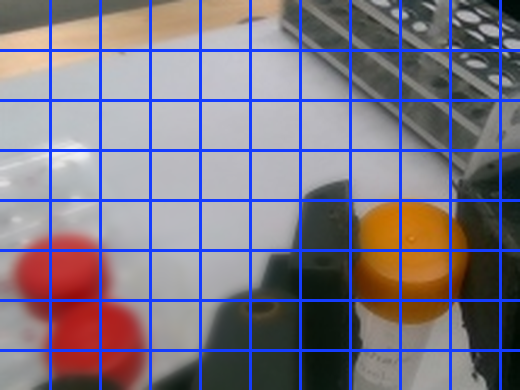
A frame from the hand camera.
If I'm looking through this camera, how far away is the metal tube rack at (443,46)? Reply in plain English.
Its depth is about 344 mm.

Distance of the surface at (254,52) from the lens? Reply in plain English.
467 mm.

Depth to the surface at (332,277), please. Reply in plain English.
About 76 mm from the camera.

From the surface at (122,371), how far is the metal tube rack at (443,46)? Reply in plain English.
The distance is about 305 mm.

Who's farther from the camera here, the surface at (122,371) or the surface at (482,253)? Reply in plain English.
My answer is the surface at (122,371).

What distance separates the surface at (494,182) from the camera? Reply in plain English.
I'd say 188 mm.

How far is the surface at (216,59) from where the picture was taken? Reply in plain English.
I'd estimate 454 mm.

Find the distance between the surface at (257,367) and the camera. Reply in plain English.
I'd estimate 61 mm.

